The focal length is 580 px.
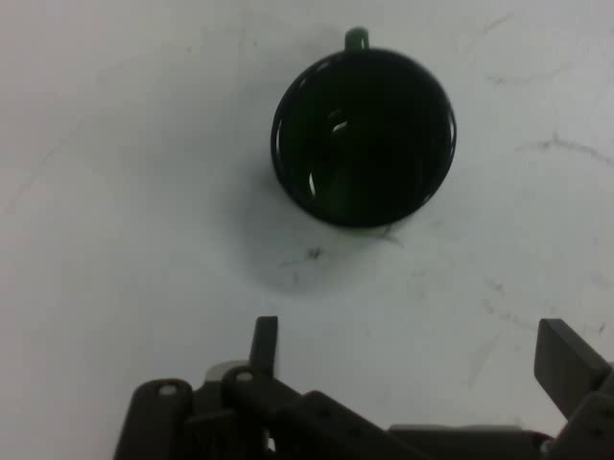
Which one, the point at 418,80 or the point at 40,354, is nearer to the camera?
the point at 418,80

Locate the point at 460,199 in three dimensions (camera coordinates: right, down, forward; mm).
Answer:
(94, -18, 358)

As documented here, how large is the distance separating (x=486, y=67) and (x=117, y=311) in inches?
11.07

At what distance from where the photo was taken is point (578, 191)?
0.350m

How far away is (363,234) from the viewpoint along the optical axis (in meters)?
0.363

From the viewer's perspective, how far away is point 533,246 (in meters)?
0.349

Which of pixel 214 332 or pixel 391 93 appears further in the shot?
pixel 214 332

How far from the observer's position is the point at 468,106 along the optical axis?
36.4 centimetres

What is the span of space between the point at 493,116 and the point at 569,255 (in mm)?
96

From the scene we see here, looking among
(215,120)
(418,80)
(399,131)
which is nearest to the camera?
(418,80)

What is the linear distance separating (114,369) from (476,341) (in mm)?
225

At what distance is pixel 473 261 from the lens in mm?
352

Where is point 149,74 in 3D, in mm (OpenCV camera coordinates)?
(-107, -105, 395)

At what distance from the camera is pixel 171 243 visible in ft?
1.239

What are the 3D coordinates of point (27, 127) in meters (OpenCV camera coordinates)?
(-0.192, -0.070, 0.401)

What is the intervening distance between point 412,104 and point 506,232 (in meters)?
0.102

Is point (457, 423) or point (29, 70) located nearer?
point (457, 423)

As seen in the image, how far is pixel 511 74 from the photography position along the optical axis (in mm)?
363

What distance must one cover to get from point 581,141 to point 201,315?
25.7cm

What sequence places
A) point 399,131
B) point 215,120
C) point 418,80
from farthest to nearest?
point 215,120 > point 399,131 > point 418,80

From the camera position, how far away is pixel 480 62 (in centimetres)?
36.6

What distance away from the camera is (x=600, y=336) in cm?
33.9

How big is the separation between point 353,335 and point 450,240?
0.274 feet
